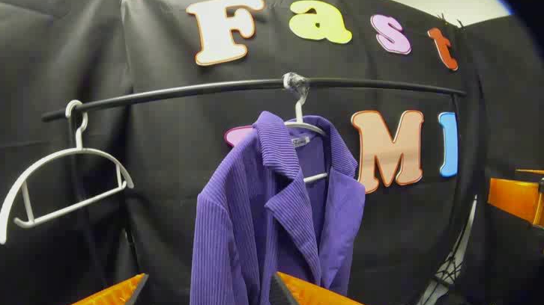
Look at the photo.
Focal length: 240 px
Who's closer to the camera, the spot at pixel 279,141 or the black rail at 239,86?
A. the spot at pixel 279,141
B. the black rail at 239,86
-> A
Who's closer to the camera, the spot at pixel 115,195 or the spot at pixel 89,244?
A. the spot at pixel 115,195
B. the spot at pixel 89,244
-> B
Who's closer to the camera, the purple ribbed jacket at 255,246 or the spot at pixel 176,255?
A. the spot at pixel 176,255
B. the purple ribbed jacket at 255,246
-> B
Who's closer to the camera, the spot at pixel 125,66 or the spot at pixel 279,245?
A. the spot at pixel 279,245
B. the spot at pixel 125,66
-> A
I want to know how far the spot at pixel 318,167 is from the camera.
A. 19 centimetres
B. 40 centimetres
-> B
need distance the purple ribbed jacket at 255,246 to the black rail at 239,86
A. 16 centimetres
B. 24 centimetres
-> B
